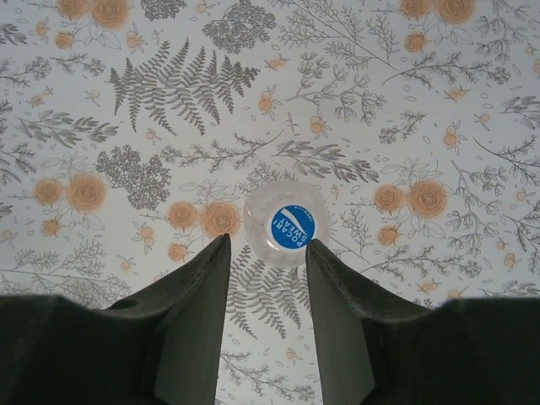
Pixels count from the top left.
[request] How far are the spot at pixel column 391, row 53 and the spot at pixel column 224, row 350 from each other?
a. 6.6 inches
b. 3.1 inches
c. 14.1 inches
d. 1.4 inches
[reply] c.
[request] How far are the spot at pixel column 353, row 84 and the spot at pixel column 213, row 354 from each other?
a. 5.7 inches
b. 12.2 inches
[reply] b.
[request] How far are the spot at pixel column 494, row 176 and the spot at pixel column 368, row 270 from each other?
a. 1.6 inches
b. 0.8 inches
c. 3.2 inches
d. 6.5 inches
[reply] d.
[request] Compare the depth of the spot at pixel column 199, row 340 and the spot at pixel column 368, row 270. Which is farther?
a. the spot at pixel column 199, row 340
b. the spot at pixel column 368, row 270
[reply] b.
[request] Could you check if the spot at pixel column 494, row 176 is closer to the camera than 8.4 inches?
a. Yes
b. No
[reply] b.
